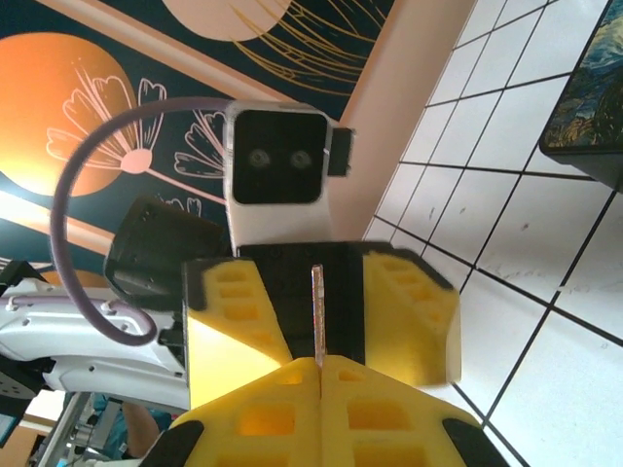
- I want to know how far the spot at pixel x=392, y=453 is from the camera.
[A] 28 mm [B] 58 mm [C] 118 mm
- [B] 58 mm
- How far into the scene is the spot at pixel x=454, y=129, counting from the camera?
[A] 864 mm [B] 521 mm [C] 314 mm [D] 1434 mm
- [B] 521 mm
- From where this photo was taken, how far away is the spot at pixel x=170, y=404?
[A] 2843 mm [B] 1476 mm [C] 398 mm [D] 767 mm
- [C] 398 mm
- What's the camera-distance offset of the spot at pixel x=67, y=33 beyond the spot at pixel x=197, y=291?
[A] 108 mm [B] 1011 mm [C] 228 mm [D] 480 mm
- [D] 480 mm
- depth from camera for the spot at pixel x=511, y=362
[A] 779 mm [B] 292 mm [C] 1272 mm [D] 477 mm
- [B] 292 mm
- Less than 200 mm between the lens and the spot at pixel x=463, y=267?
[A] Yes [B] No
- [B] No
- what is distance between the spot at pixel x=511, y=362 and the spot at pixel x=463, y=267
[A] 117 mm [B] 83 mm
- [A] 117 mm
